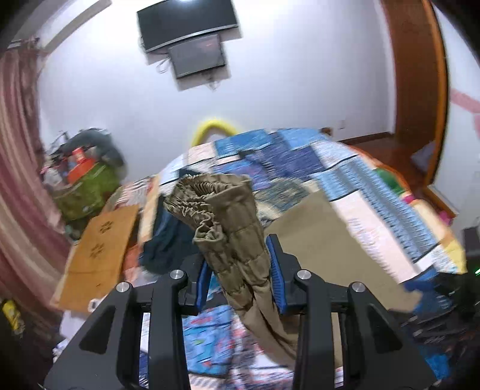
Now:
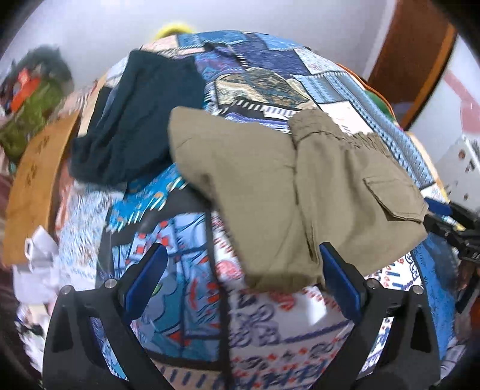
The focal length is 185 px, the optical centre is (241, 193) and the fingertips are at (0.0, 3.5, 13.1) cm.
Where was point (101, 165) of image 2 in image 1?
[165, 264]
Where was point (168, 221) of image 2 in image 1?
[213, 308]
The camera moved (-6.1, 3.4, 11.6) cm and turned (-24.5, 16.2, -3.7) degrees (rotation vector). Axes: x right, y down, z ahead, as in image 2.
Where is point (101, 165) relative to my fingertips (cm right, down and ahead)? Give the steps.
Same point in image 1: (165, 264)
Lens distortion: too large to triangulate
Estimated depth ≈ 22.9 cm
Right of the camera ≈ -22.3 cm
Down from the camera ≈ -4.4 cm
From the fingertips = (right, down, depth) - fingertips = (-22.3, -4.4, 22.9) - (0.0, 3.5, 13.1) = (-22.3, -7.9, 9.8) cm
If I closed now, would that point be between the fingertips? no
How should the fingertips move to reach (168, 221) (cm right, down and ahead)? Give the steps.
Same point in image 1: (213, 308)
Lens distortion: too large to triangulate
Estimated depth ≈ 14.1 cm
Right of the camera ≈ -5.9 cm
Down from the camera ≈ 2.3 cm
From the fingertips = (right, down, depth) - fingertips = (-5.9, 2.3, 14.1) - (0.0, 3.5, 13.1) = (-5.9, -1.2, 1.0) cm
If I closed now, would that point be between the fingertips? no
